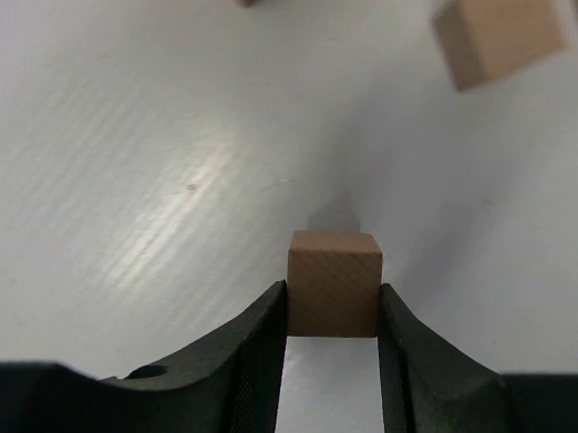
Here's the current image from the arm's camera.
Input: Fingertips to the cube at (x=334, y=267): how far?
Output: 0.010 meters.
